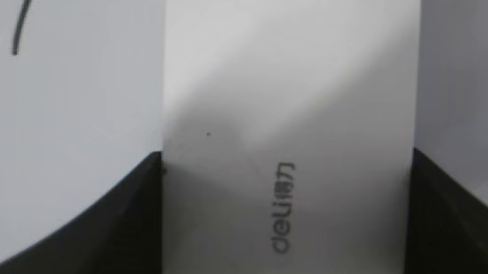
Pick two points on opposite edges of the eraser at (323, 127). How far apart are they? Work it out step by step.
Real size ≈ 5.9 cm
Endpoints: (164, 122), (413, 131)
Size in the image = √((413 - 164)² + (131 - 122)²) = 249 px
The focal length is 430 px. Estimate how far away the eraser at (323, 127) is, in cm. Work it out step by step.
Depth = focal length · real size / size in the image = 430 · 5.9 / 249 = 10.2 cm
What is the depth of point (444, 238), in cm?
8.6
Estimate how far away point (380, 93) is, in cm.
10.2
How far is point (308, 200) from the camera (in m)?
0.101
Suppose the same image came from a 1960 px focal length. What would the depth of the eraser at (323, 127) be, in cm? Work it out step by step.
Depth = focal length · real size / size in the image = 1960 · 5.9 / 249 = 46.4 cm
